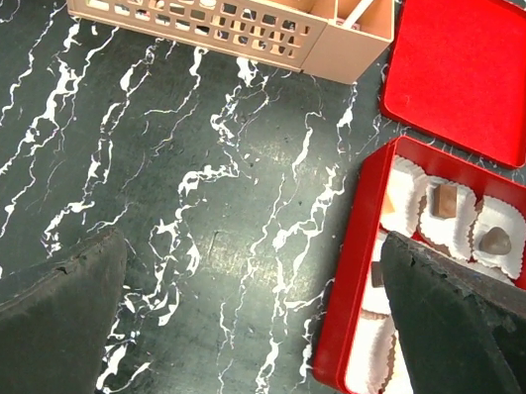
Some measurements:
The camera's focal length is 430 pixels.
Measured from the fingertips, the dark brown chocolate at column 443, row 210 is 376 mm away.
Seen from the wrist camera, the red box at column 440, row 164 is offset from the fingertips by 195 mm right.
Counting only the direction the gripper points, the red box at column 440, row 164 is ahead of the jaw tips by 229 mm.
